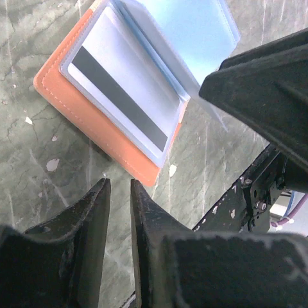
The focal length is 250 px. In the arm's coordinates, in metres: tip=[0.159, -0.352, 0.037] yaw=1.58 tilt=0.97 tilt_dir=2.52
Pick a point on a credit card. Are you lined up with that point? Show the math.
Credit card: at (118, 96)
Where the gripper would land if lowered vertically: (103, 178)
Offset right in the image: about -0.002 m
Offset up in the image: about 0.054 m
Image right, in the arm's axes = (cos(yaw), sin(yaw)) = (cos(1.58), sin(1.58)) = (-0.009, 1.000)
Image up, in the arm's axes = (-sin(yaw), cos(yaw)) = (-1.000, -0.009)
Move = offset right * image right + offset up * image up = -0.002 * (-0.009, 1.000) + 0.054 * (-1.000, -0.009) = (-0.054, -0.002) m
Target = tip + move = (0.159, -0.352) + (-0.054, -0.002) = (0.105, -0.354) m
Length of the move = sqrt((-0.054)^2 + (-0.002)^2) = 0.054 m
Lined up (within 0.02 m)? 0.054 >= 0.02, so no
